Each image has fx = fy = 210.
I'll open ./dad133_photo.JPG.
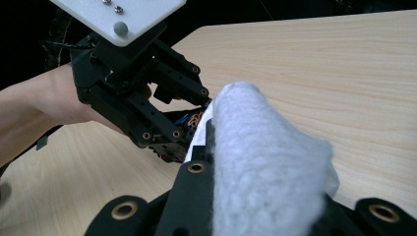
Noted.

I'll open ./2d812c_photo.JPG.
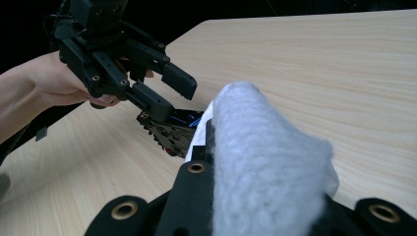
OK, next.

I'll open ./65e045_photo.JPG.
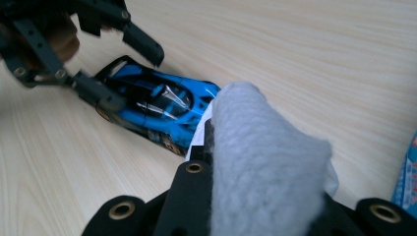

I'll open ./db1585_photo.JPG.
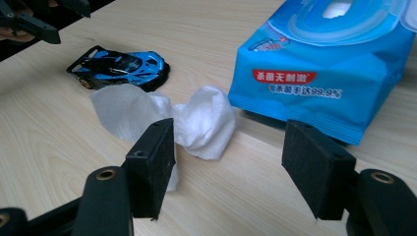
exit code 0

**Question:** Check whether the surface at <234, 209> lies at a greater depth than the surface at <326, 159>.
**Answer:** Yes.

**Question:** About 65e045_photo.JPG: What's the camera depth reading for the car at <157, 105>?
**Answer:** 0.185 meters.

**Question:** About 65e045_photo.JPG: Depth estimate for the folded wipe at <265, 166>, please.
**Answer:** 0.067 meters.

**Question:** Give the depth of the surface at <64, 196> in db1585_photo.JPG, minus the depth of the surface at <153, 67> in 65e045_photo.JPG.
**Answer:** -0.070 meters.

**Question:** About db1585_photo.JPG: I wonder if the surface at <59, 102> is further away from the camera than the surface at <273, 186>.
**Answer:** Yes.

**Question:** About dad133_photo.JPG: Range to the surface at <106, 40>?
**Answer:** 0.121 meters.

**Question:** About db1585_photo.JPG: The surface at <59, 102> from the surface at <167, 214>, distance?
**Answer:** 0.258 meters.

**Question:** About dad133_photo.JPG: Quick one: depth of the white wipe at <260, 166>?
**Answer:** 0.067 meters.

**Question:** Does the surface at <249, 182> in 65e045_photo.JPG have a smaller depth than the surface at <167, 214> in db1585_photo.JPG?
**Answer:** Yes.

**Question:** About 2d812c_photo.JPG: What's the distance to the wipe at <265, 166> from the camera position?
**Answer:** 0.067 meters.

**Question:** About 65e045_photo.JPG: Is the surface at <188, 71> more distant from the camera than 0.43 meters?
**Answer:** No.

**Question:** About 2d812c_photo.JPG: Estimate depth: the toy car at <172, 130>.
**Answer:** 0.204 meters.

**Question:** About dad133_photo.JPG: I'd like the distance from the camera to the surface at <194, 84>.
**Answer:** 0.184 meters.

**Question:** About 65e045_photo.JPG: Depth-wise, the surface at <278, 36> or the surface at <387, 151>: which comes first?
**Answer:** The surface at <387, 151>.

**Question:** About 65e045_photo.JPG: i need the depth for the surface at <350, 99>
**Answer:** 0.176 meters.

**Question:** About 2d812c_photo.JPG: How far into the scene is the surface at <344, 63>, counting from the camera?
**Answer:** 0.271 meters.

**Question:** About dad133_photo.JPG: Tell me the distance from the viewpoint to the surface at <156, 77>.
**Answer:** 0.182 meters.

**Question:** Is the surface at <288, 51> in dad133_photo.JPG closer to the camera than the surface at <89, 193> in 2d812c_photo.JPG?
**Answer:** No.

